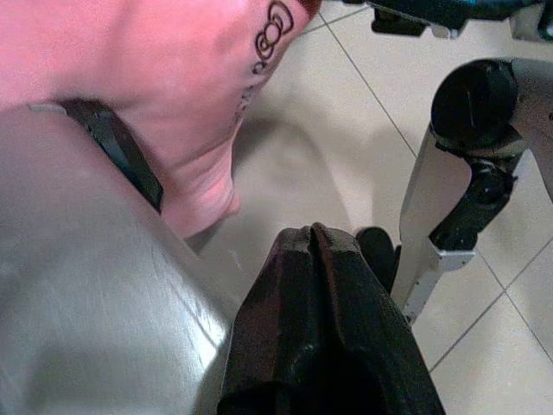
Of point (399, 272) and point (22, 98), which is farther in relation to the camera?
point (399, 272)

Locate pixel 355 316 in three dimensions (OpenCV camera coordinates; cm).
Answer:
(1.3, 1.8, 6.1)

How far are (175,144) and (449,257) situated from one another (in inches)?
12.29

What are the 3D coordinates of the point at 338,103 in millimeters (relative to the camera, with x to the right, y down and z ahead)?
(105, -192, 635)

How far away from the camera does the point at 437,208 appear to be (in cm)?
37.9

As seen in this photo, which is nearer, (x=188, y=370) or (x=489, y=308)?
(x=188, y=370)

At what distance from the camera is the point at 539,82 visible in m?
0.28

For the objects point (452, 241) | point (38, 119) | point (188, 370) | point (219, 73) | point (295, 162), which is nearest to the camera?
point (188, 370)

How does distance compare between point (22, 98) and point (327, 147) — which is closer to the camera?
point (22, 98)

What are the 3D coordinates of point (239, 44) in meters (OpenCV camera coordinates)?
(-0.024, -0.097, 0.207)

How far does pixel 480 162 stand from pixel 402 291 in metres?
0.21

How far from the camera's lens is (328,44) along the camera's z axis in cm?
65.6

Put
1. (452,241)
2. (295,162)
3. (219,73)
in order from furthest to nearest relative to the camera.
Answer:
(295,162) → (452,241) → (219,73)

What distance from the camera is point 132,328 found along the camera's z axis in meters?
0.08

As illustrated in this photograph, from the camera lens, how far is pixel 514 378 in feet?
2.00

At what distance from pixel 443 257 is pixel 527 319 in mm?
405

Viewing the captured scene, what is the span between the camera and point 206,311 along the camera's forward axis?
8.5 centimetres

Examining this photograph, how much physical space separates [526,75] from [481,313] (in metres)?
0.47

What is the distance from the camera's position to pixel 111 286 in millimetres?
87

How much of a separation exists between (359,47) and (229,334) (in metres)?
0.71

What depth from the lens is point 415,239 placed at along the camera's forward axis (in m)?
0.42

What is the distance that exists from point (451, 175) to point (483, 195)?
0.04 m

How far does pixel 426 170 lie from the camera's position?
0.39 meters
